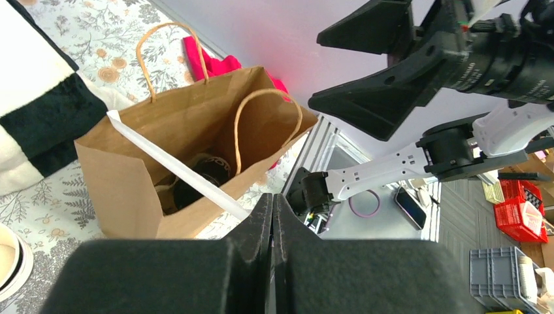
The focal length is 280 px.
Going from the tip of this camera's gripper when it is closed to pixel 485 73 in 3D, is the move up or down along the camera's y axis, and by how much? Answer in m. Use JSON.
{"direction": "up", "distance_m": 0.088}

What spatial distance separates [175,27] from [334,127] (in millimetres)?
544

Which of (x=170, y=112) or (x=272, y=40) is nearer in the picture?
(x=170, y=112)

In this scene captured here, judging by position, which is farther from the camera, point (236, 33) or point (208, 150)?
point (236, 33)

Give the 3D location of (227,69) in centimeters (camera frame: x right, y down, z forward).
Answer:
(-13.8, -24.4, 75.2)

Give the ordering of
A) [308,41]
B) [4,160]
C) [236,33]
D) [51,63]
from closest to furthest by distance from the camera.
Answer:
[4,160] < [51,63] < [308,41] < [236,33]

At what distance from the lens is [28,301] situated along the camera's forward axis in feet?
1.355

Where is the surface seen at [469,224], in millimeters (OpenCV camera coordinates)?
(1812, 607, 2636)

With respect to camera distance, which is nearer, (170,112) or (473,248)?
(170,112)

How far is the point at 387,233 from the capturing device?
852 mm

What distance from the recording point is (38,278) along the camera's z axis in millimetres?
428

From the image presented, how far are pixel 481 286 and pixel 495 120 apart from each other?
2.437 metres

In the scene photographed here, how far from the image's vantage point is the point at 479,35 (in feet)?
0.696

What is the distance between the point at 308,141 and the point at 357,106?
1.922 feet

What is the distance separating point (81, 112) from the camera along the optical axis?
1.537ft

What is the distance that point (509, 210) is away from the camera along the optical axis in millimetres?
2861

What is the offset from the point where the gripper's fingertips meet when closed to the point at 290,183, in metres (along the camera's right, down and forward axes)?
(0.034, 0.043, 0.587)

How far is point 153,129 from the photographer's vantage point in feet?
1.126

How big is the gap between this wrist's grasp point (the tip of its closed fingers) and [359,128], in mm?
141

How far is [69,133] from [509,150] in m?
0.698

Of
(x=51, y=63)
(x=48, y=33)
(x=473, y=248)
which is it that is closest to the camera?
(x=51, y=63)

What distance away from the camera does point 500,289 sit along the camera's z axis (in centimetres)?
206.8

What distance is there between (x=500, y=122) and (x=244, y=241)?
0.438 metres

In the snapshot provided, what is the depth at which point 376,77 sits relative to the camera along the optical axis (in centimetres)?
21.6

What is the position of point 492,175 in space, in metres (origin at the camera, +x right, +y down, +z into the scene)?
(0.962, 0.070, 1.249)

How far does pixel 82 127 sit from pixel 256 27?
0.488 metres

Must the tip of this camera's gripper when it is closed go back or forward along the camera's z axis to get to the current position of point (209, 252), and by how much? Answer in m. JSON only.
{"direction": "back", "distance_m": 0.116}
